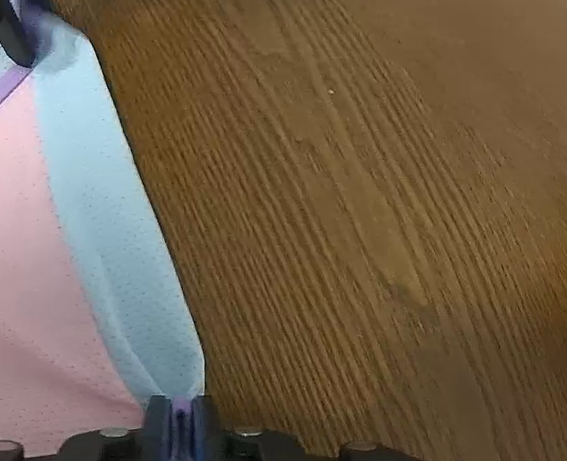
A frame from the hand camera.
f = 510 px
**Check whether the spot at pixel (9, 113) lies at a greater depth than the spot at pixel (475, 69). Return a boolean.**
false

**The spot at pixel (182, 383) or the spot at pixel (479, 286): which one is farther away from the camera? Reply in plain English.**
the spot at pixel (479, 286)

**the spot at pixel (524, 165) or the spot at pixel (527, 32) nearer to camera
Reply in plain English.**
The spot at pixel (524, 165) is closer to the camera.

